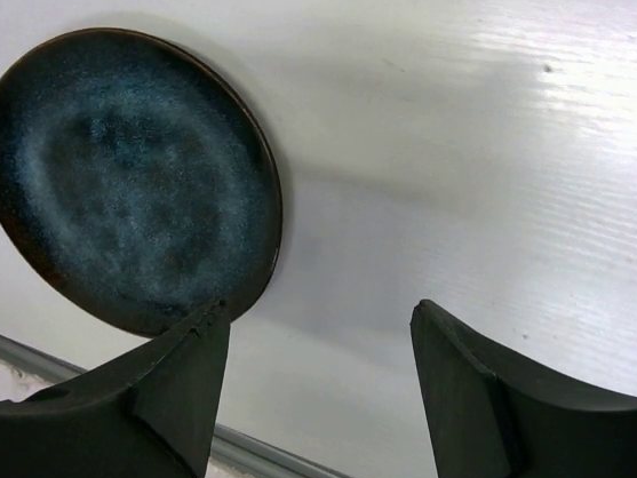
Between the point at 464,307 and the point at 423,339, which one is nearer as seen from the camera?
the point at 423,339

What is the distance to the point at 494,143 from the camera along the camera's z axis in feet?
0.615

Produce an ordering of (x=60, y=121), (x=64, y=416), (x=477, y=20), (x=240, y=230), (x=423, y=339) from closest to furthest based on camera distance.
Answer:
(x=64, y=416) < (x=423, y=339) < (x=477, y=20) < (x=240, y=230) < (x=60, y=121)

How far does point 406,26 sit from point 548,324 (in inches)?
5.71

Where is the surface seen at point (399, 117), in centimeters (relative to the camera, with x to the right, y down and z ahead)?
(3.6, -5.4, 19.8)

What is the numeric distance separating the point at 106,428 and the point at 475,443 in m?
0.068

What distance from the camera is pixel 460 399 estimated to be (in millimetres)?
98

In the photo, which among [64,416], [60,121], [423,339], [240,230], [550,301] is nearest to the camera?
[64,416]

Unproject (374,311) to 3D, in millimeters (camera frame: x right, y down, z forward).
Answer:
(29, 37, 230)

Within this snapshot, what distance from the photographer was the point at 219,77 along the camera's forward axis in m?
0.203

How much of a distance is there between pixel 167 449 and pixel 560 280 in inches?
6.82

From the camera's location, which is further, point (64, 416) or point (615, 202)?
point (615, 202)

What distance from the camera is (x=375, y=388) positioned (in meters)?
0.243

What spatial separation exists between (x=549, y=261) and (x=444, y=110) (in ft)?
0.262

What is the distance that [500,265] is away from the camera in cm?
20.1

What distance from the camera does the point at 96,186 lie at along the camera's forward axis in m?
0.260

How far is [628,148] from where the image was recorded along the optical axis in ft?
0.560

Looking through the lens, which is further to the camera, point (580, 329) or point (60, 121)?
point (60, 121)

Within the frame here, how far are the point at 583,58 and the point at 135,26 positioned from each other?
0.686 ft

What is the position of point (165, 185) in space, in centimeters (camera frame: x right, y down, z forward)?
(-8.2, -2.9, 24.3)

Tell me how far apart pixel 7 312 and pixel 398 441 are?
0.979 feet

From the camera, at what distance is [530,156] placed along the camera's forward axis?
18.4 centimetres

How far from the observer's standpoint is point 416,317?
14.2 centimetres
